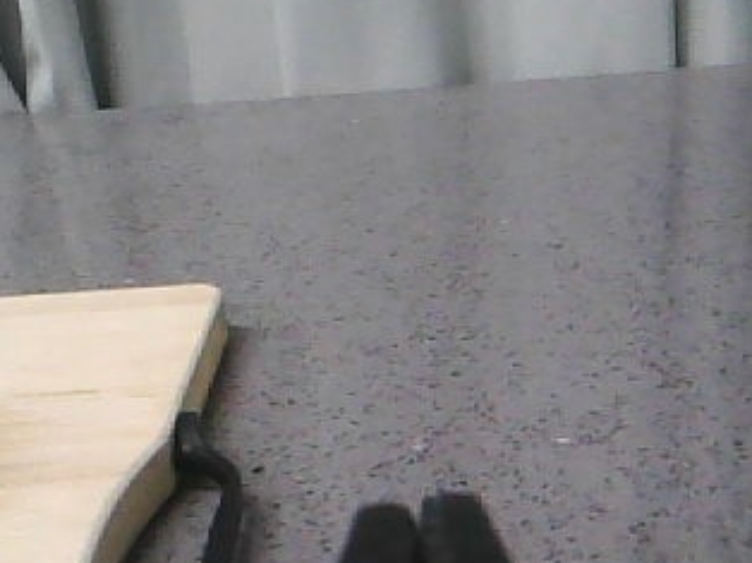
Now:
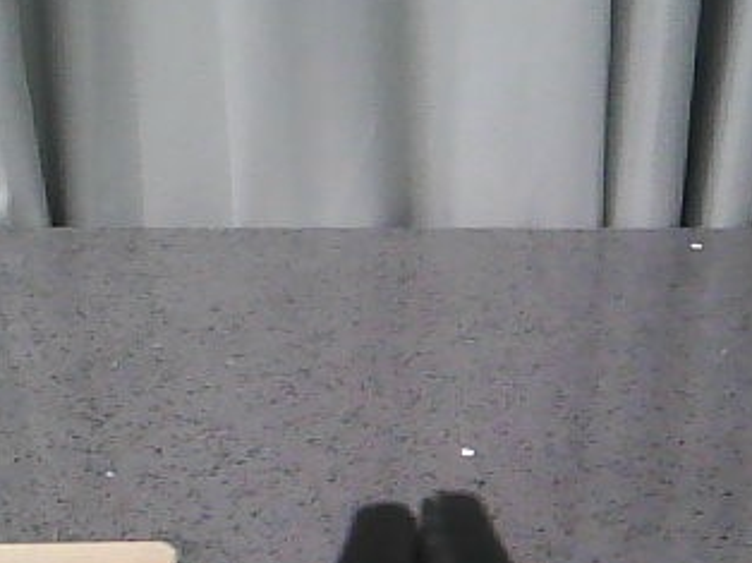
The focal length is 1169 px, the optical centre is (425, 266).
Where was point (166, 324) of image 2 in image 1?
[214, 162]
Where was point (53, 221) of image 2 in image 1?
[100, 104]
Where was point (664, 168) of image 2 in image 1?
out of view
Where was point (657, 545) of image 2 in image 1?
out of view
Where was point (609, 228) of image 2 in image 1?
[685, 67]
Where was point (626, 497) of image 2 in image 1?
[722, 244]
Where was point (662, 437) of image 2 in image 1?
out of view
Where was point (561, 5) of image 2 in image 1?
out of view
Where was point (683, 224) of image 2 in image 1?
out of view
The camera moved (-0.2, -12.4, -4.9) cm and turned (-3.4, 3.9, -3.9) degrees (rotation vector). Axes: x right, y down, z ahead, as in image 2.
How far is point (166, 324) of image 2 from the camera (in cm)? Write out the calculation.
Match in image 1: (214, 162)
Lens distortion: small
With the camera's turn undone = (214, 162) rotated by (3.4, -3.9, 3.9) degrees = (139, 72)
Disparity in y = 72 - 324 = -252 px
Pixels from centre = 72 - 266 = -194 px
Depth = (focal length × move down - pixels from centre × move ahead) / disparity = (1169 × (-12.4) - (-194) × (-4.9)) / (-252) = (-14495.6 - 950.6) / (-252) = -15446.2 / (-252) = 61.3 cm
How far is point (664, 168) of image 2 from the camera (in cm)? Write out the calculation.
Match in image 1: out of view, so can't triangulate
Depth ≈ 72.8 cm
